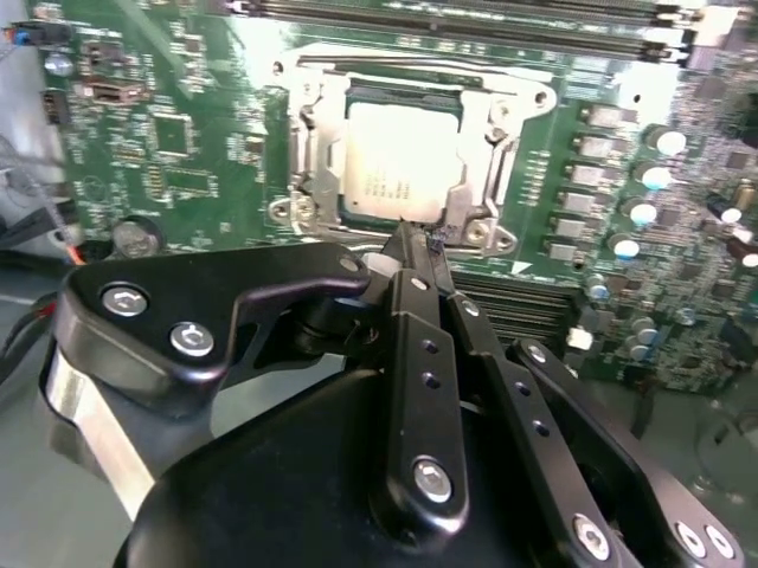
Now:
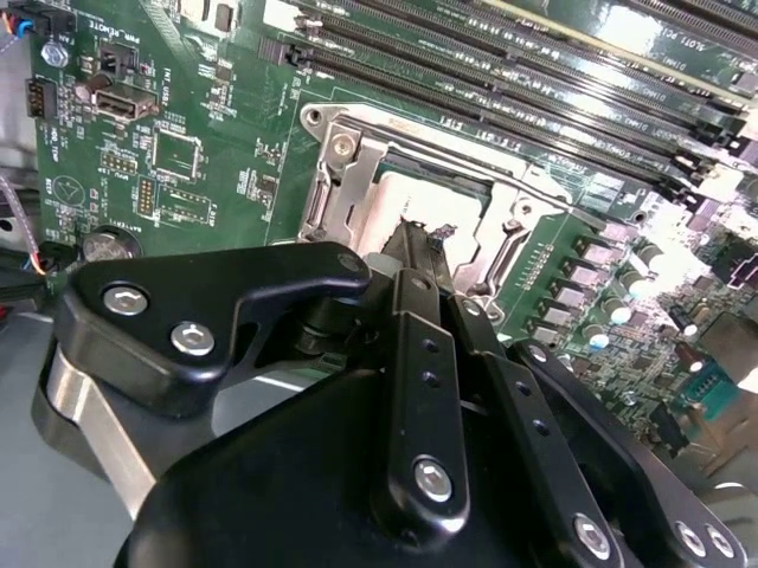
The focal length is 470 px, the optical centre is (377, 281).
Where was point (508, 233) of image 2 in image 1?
[494, 144]
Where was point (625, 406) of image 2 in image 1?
[685, 327]
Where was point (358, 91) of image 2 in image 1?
[311, 32]
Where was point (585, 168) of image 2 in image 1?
[560, 56]
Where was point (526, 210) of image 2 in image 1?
[504, 112]
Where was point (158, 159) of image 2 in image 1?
[158, 142]
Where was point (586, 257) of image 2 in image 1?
[585, 153]
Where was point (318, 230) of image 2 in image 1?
[305, 180]
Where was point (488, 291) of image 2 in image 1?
[489, 214]
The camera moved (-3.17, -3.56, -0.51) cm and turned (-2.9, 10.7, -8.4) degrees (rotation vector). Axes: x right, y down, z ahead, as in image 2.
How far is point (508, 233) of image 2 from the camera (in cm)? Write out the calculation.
In image 1: (494, 144)
Lens distortion: small
With the camera's turn undone = (494, 144) rotated by (2.9, -10.7, 8.4) degrees = (425, 135)
Shift in y = 135 - 233 = -98 px
Pixels from centre = 135 - 281 = -146 px
Depth = (focal length * move down - pixels from centre * move ahead) / shift = (470 * (-3.56) - (-146) * (-0.51)) / (-98) = (-1673.2 - 74.46) / (-98) = -1747.66 / (-98) = 17.8 cm
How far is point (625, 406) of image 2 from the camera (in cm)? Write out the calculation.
In image 1: (685, 327)
Lens distortion: small
With the camera's turn undone = (685, 327) rotated by (2.9, -10.7, 8.4) degrees = (564, 334)
Shift in y = 334 - 406 = -72 px
Pixels from centre = 334 - 281 = 53 px
Depth = (focal length * move down - pixels from centre * move ahead) / shift = (470 * (-3.56) - 53 * (-0.51)) / (-72) = (-1673.2 - (-27.03)) / (-72) = -1646.17 / (-72) = 22.9 cm
